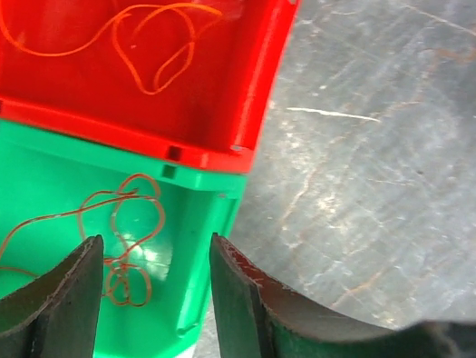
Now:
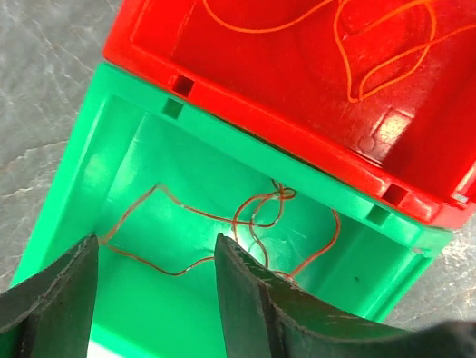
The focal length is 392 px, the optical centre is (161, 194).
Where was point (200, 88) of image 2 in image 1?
[8, 105]
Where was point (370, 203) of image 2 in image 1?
[160, 164]
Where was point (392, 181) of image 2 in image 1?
[170, 144]
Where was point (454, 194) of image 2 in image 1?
[232, 146]
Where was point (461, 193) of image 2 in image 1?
[239, 145]
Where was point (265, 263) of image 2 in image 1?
[125, 240]
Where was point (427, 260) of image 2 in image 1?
[236, 201]
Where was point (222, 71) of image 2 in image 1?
[45, 91]
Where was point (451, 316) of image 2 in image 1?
[277, 243]
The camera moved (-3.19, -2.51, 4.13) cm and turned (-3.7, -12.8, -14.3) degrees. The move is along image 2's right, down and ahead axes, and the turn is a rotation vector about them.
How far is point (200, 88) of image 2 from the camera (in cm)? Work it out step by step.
Match in image 1: (8, 105)
Lens distortion: small
Corrected for the turn = (8, 105) rotated by (3.7, 12.8, 14.3) degrees = (128, 60)
Shift in x = 128 - 200 = -72 px
Pixels from centre = 128 - 161 = -33 px
Depth = (focal length * move right - pixels from centre * move ahead) / shift = (392 * (-3.19) - (-33) * 4.13) / (-72) = (-1250.48 - (-136.29)) / (-72) = -1114.19 / (-72) = 15.5 cm
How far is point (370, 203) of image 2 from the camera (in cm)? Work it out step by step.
Match in image 1: (160, 164)
Lens distortion: small
Corrected for the turn = (160, 164) rotated by (3.7, 12.8, 14.3) degrees = (259, 149)
Shift in x = 259 - 370 = -111 px
Pixels from centre = 259 - 161 = 98 px
Depth = (focal length * move right - pixels from centre * move ahead) / shift = (392 * (-3.19) - 98 * 4.13) / (-111) = (-1250.48 - 404.74) / (-111) = -1655.22 / (-111) = 14.9 cm
